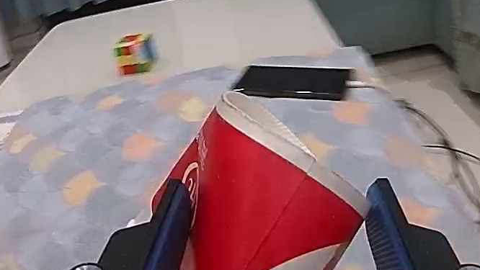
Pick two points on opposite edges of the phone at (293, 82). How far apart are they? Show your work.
Actual span ≈ 15.6 cm
Edge pixels: (239, 80), (347, 84)
Span in the image = sqrt((347 - 239)^2 + (84 - 80)^2) = 108 px
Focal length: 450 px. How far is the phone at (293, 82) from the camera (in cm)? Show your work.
Distance = focal length * actual span / span in the image = 450 * 15.6 / 108 = 65.0 cm
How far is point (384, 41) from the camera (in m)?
1.460
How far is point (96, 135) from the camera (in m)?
0.560
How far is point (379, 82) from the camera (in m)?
0.610
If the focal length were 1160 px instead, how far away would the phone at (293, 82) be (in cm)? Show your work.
Distance = focal length * actual span / span in the image = 1160 * 15.6 / 108 = 167.6 cm
